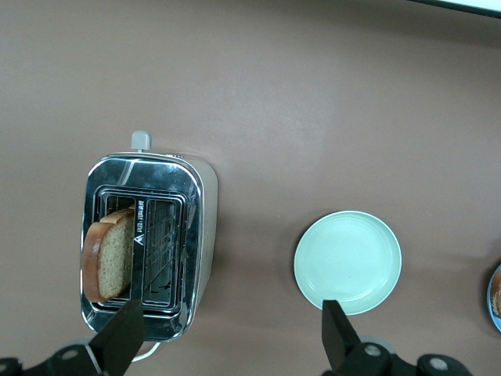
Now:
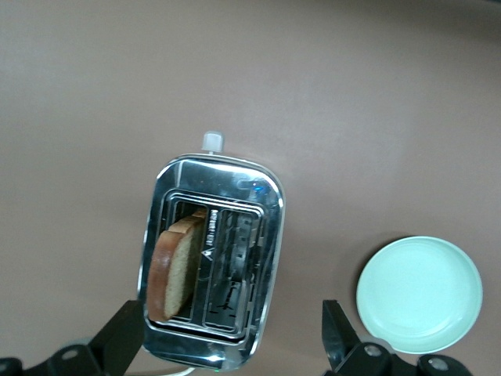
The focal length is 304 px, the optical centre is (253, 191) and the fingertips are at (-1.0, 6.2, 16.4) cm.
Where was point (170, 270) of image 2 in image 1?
[101, 255]
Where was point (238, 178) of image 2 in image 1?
[158, 172]
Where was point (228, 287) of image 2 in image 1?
[169, 269]
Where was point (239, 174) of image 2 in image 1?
[160, 167]
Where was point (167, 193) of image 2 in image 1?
[97, 189]
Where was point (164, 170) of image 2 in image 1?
[93, 169]
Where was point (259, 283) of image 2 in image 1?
[187, 262]
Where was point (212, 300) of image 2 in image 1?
[151, 281]
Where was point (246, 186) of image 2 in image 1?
[166, 177]
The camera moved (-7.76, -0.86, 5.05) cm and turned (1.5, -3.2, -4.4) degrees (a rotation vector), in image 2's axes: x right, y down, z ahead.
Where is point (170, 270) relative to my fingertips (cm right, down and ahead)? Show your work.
In image 1: (101, 255)
Lens distortion: small
Without the rotation = (101, 255) rotated by (-1.5, 3.2, 4.4) degrees = (116, 251)
Parallax in x = 116 − 170 = -54 px
Pixels from centre = 116 − 253 = -137 px
Depth = (focal length × move right − pixels from centre × move ahead) / parallax = (304 × (-7.76) − (-137) × 5.05) / (-54) = (-2359.04 − (-691.85)) / (-54) = -1667.19 / (-54) = 30.9 cm
Right of the camera = (x − centre x) × depth / focal length = (170 − 253) × 30.9 / 304 = -8.4 cm
Down from the camera = (y − centre y) × depth / focal length = (270 − 191) × 30.9 / 304 = 8.0 cm
Offset = (right, down, depth) − fingertips = (-8.4, 8.0, 30.9) − (-1.0, 6.2, 16.4) = (-7.4, 1.8, 14.5) cm
Between the fingers? no
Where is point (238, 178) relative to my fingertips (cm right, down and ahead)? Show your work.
In image 1: (158, 172)
Lens distortion: small
Without the rotation = (158, 172) rotated by (-1.5, 3.2, 4.4) degrees = (178, 174)
Parallax in x = 178 − 238 = -60 px
Pixels from centre = 178 − 253 = -75 px
Depth = (focal length × move right − pixels from centre × move ahead) / parallax = (304 × (-7.76) − (-75) × 5.05) / (-60) = (-2359.04 − (-378.75)) / (-60) = -1980.29 / (-60) = 33.0 cm
Right of the camera = (x − centre x) × depth / focal length = (238 − 253) × 33.0 / 304 = -1.6 cm
Down from the camera = (y − centre y) × depth / focal length = (178 − 191) × 33.0 / 304 = -1.4 cm
Offset = (right, down, depth) − fingertips = (-1.6, -1.4, 33.0) − (-1.0, 6.2, 16.4) = (-0.6, -7.6, 16.6) cm
Between the fingers? no
